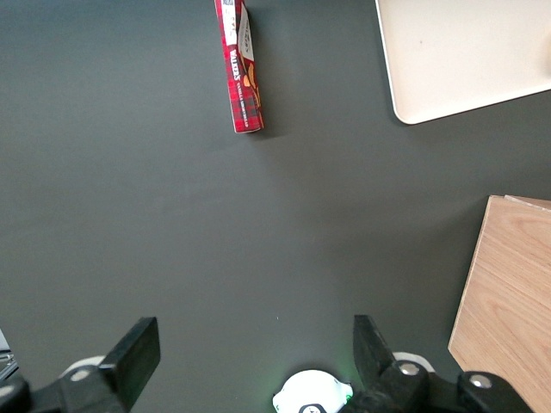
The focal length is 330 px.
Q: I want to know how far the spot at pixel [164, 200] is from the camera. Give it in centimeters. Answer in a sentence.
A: The depth is 66.8 centimeters.
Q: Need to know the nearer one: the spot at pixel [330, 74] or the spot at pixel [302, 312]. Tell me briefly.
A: Looks like the spot at pixel [330, 74].
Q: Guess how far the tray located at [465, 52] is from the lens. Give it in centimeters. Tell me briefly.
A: 58.4 centimeters, roughly.
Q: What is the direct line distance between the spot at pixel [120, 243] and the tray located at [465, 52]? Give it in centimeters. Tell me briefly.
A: Somewhere around 75.1 centimeters.
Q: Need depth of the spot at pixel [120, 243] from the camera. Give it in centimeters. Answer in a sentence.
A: I'd say 69.4 centimeters.
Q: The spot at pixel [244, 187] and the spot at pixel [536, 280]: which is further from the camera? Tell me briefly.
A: The spot at pixel [244, 187], I'd say.
